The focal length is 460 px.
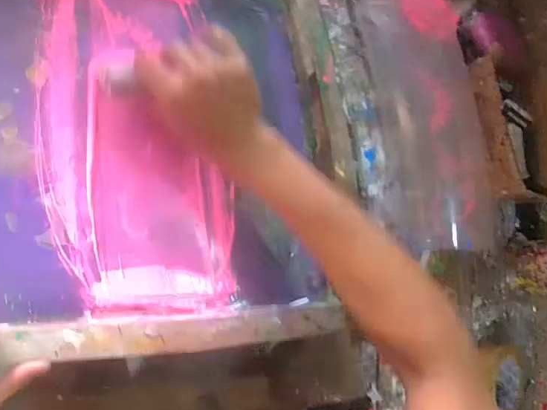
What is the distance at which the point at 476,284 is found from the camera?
646mm

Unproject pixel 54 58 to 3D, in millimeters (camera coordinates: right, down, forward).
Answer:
(-215, -163, 425)

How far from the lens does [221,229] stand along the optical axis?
0.468 metres

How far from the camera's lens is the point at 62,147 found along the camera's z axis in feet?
1.351

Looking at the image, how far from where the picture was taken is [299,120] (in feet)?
1.814

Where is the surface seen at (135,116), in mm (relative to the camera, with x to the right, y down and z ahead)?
(-136, -93, 448)

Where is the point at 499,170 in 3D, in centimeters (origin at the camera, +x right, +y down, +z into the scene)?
(37.3, -6.9, 67.2)

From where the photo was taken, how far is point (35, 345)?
0.327 metres

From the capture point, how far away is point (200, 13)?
1.704ft

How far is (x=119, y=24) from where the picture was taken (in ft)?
1.546

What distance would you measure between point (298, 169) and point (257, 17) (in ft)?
0.832

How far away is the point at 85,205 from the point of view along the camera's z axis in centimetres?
41.1

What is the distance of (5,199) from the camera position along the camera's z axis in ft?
1.230
